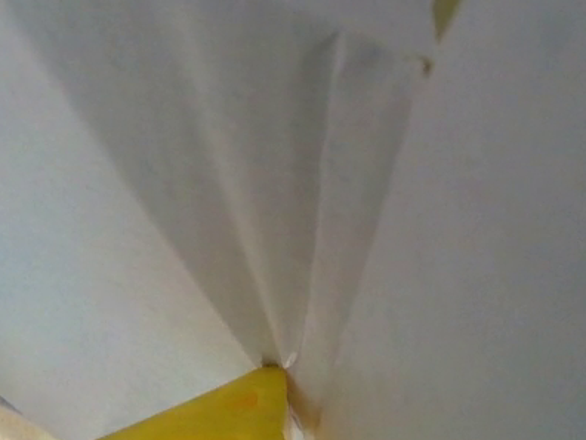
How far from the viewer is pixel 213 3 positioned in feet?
0.283

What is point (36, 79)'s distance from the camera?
0.121m

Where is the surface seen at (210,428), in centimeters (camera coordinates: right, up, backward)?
(-1.0, -2.6, -7.4)

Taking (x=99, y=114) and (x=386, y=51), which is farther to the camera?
(x=99, y=114)

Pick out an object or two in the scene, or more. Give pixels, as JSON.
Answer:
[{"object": "card", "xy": [585, 193]}]

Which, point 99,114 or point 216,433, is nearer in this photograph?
point 216,433

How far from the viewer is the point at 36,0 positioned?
0.106m

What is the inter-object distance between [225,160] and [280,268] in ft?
0.070

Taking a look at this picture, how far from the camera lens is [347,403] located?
96 millimetres

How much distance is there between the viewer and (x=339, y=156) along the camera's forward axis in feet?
0.295

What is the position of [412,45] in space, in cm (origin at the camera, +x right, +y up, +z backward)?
(1.6, 2.4, -7.8)

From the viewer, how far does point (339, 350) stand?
0.098m

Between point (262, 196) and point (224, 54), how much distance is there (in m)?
0.025

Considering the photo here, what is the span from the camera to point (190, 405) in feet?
0.261

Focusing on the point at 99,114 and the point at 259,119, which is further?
the point at 99,114

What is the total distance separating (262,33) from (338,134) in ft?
0.062

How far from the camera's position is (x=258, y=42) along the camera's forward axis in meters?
0.086
